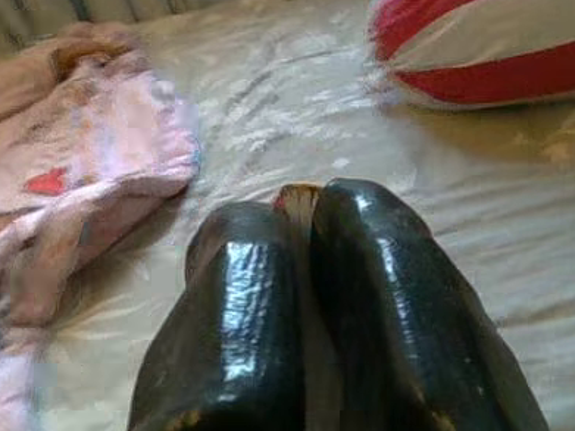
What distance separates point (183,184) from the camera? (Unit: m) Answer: 0.740 m
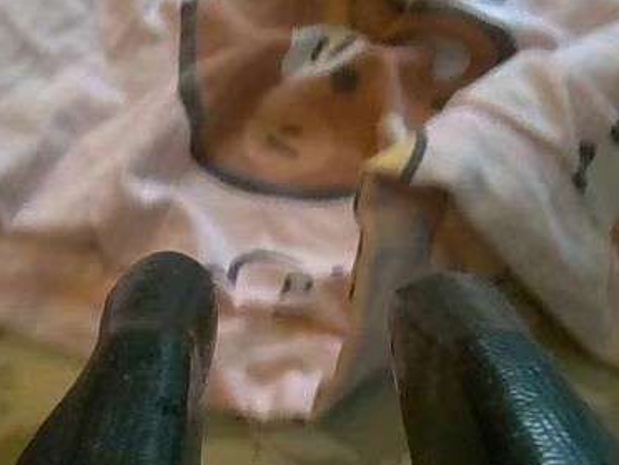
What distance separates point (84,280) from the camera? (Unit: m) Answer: 0.298 m
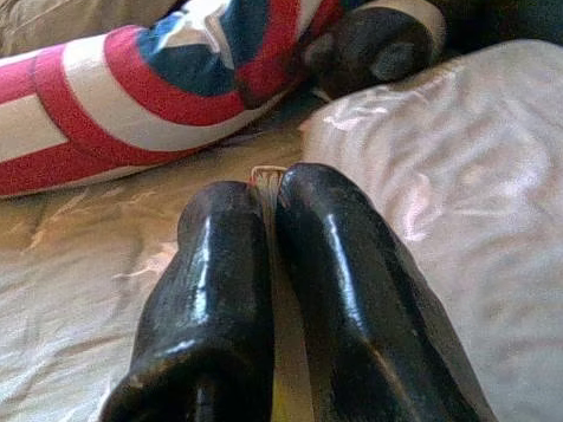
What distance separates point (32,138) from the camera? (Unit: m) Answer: 0.631 m
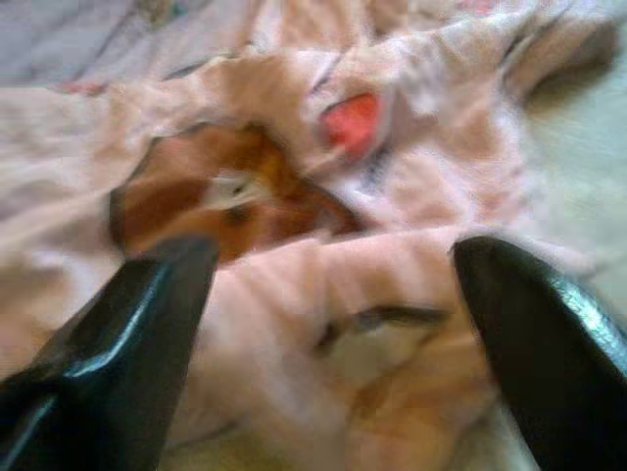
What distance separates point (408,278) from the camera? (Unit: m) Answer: 0.189 m
